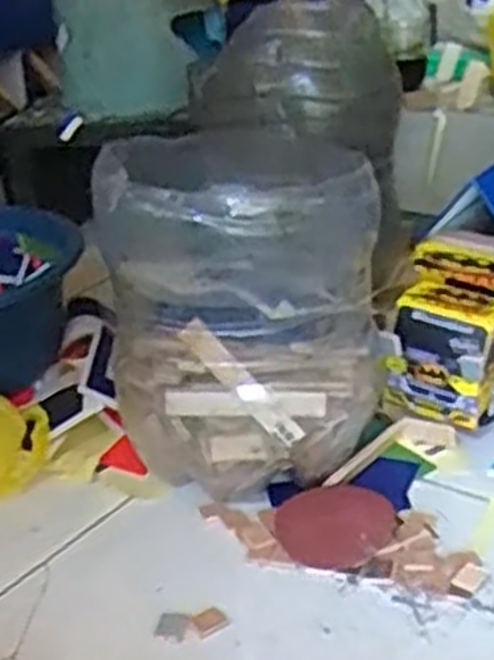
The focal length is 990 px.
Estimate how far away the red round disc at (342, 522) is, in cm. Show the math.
Opposite edges: (272, 525), (397, 525)
True span: about 10.4 cm
Apparent span = 397 - 272 = 125 px
Distance = focal length * true span / apparent span = 990 * 10.4 / 125 = 82.4 cm
